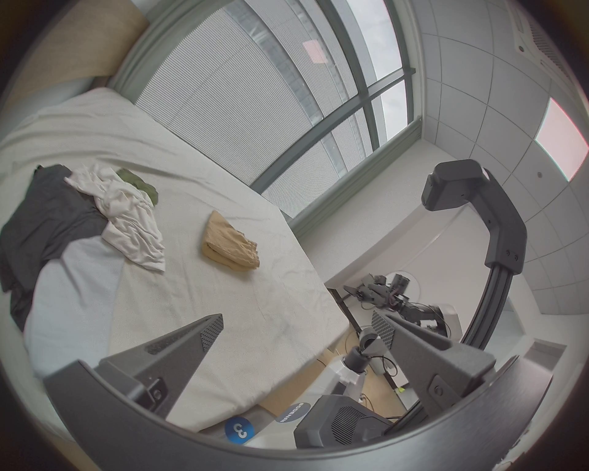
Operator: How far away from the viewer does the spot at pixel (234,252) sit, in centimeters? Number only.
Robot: 55.6
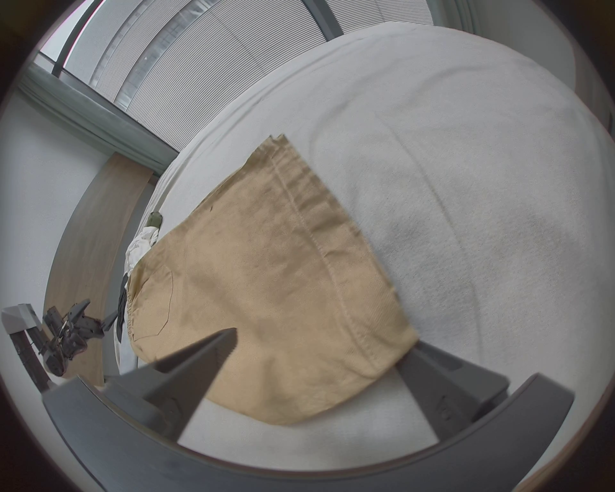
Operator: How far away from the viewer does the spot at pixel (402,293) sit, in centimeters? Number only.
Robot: 8.1
